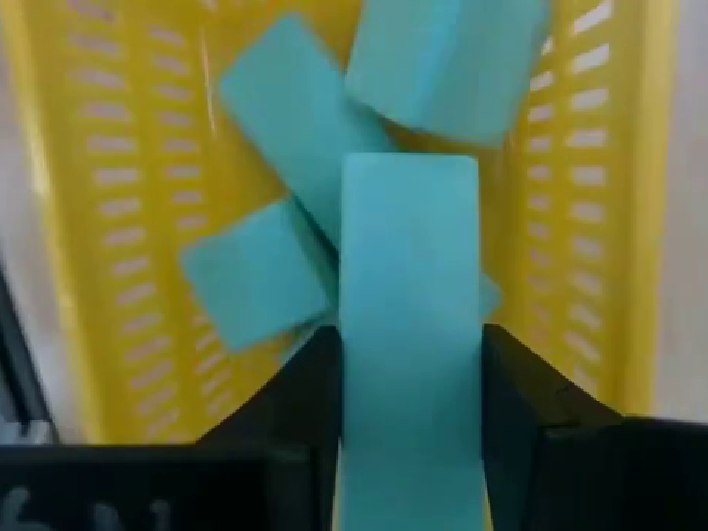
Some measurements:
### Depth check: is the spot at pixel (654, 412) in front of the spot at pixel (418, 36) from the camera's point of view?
No

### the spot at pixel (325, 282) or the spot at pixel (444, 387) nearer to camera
The spot at pixel (444, 387)

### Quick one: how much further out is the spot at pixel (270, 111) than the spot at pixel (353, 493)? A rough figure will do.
3 cm

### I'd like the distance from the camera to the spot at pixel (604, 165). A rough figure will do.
9 cm

